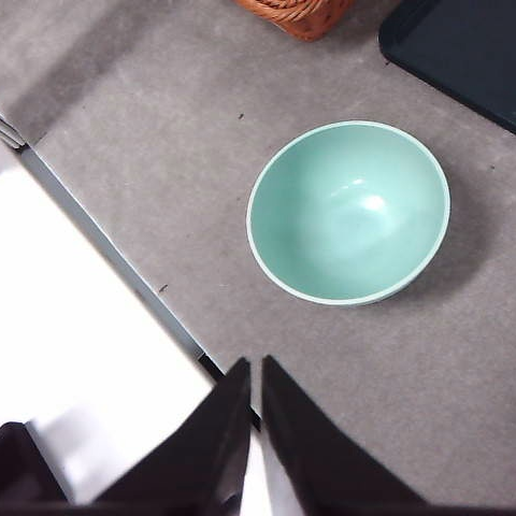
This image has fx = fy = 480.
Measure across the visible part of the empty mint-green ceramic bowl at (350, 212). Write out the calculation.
True size ≈ 12.4 cm
Edges: (246, 213), (449, 213)
Size in pixels = 449 - 246 = 203 px
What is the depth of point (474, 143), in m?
0.334
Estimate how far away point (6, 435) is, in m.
0.363
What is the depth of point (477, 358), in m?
0.289
